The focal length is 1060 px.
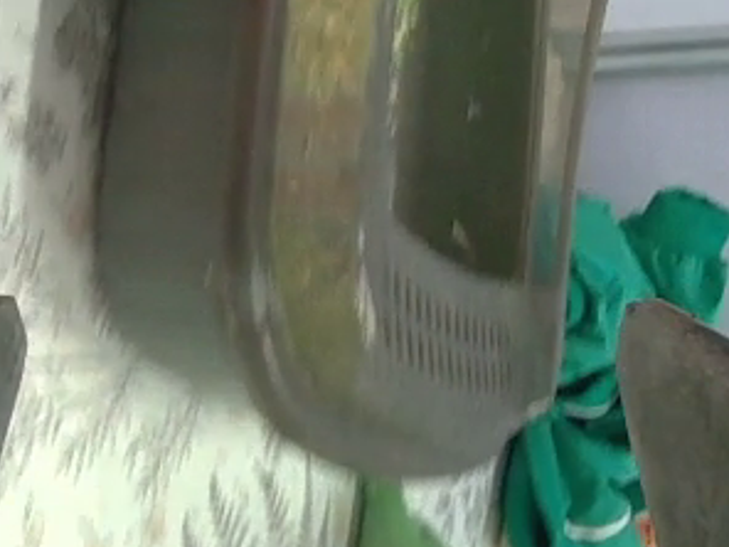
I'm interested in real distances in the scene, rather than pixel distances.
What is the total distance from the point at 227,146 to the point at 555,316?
232 millimetres

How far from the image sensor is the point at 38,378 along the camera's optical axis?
10.88 inches

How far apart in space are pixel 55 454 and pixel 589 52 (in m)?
0.30

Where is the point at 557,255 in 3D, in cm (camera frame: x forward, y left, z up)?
(46.0, -8.3, 0.9)

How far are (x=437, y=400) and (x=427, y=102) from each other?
7.79 inches

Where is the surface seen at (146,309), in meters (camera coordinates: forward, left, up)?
(0.281, 0.058, -0.009)

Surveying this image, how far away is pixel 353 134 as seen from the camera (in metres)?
0.26

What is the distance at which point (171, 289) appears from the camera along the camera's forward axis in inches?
10.61

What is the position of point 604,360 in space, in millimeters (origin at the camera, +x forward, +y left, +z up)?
(625, -139, -49)

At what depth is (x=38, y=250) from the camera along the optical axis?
0.898 ft

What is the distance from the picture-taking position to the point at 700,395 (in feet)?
0.40

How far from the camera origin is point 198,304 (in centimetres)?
26.3

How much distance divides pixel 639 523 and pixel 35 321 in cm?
55.5

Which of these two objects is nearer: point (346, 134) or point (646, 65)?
point (346, 134)

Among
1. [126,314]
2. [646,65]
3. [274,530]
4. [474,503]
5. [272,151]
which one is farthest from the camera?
[646,65]

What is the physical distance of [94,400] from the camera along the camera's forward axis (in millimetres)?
299

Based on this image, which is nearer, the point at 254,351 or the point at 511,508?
the point at 254,351

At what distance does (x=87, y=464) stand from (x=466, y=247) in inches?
8.62

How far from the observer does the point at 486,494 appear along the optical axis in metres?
0.65

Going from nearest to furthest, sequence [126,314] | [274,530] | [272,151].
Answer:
[272,151] < [126,314] < [274,530]

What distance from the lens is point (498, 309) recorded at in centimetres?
41.0

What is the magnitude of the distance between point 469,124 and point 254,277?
0.25 m

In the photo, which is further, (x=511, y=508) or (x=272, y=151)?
(x=511, y=508)
